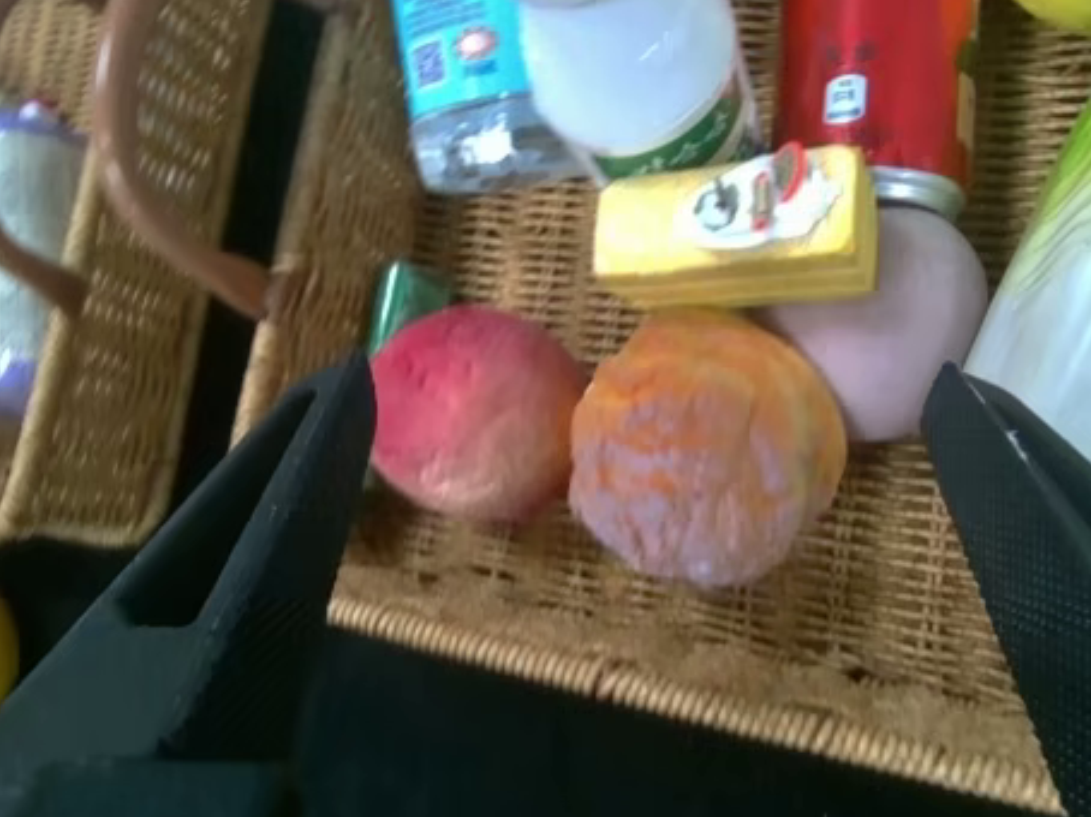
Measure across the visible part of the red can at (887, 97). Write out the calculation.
Real span ~ 5.1 cm
Edge pixels: (779, 92), (971, 101)
Apparent span = sqrt((971 - 779)**2 + (101 - 92)**2) = 192 px
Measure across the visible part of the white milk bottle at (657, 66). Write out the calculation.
Real span ~ 4.8 cm
Edge pixels: (533, 85), (740, 54)
Apparent span = sqrt((740 - 533)**2 + (85 - 54)**2) = 209 px
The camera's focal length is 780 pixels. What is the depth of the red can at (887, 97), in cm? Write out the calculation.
Depth = focal length * real span / apparent span = 780 * 5.1 / 192 = 20.7 cm
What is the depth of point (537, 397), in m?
0.225
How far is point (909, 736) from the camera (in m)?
0.182
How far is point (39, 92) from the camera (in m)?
0.394
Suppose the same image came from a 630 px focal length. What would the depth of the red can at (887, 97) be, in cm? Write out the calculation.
Depth = focal length * real span / apparent span = 630 * 5.1 / 192 = 16.7 cm
